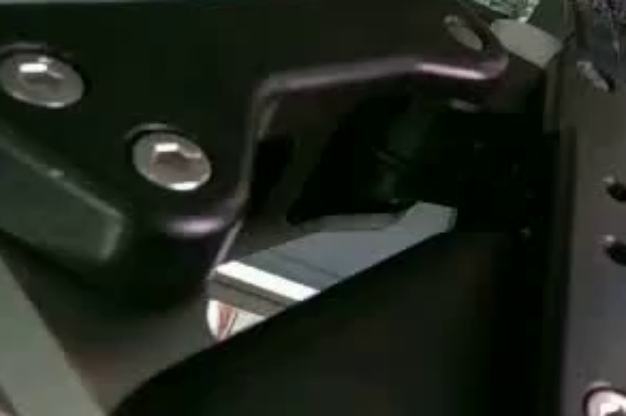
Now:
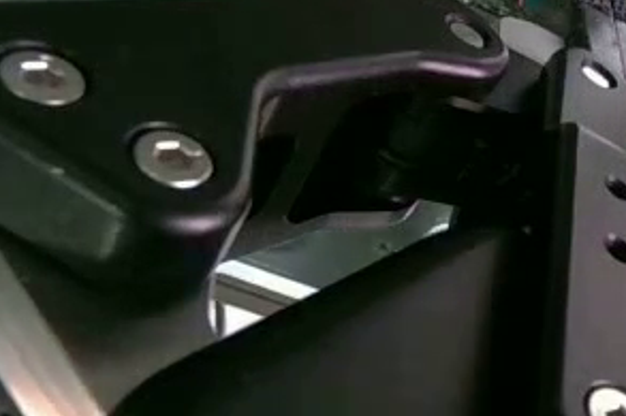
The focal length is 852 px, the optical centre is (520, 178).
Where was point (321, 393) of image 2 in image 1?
on the gripper
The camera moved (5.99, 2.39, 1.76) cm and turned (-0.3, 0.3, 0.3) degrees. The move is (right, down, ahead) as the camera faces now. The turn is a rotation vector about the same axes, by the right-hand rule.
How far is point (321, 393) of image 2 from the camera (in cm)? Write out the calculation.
In image 1: it moves with the camera, so can't triangulate
Depth by eye ~ 6.7 cm
